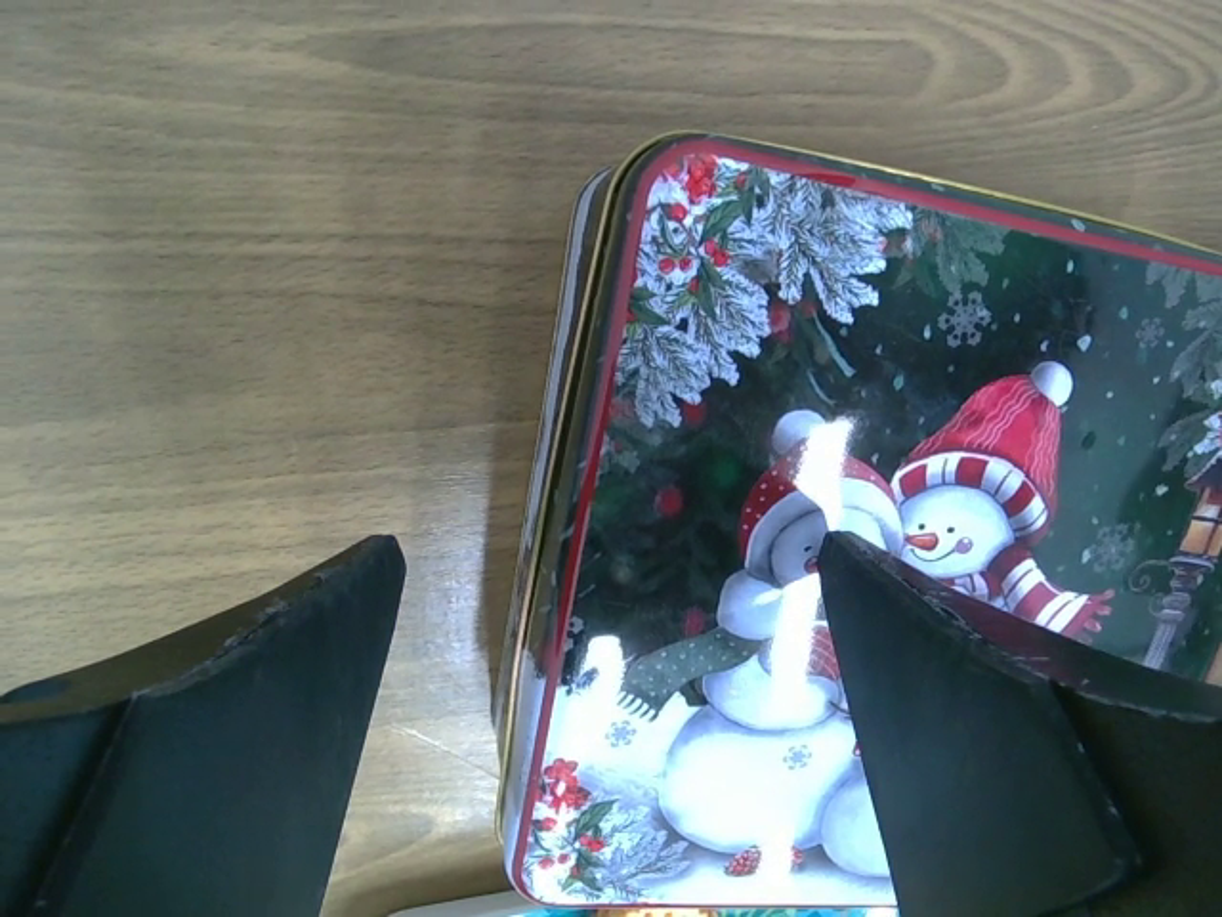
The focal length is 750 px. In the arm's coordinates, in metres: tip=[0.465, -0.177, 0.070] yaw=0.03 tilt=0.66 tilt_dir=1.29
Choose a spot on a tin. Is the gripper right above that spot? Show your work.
Tin: at (812, 344)
Spot straight below the gripper: (608, 553)
Offset right in the image: about 0.036 m
Offset up in the image: about 0.041 m
Image right, in the arm's axes = (cos(yaw), sin(yaw)) = (cos(0.03), sin(0.03)) = (1.000, 0.030)
Image up, in the arm's axes = (-sin(yaw), cos(yaw)) = (-0.030, 1.000)
Move = offset right * image right + offset up * image up = 0.036 * (1.000, 0.030) + 0.041 * (-0.030, 1.000) = (0.035, 0.042) m
New position = tip + move = (0.465, -0.177) + (0.035, 0.042) = (0.500, -0.135) m
Length of the move = sqrt(0.035^2 + 0.042^2) = 0.055 m
Lined up (within 0.02 m)? 0.055 >= 0.02, so no
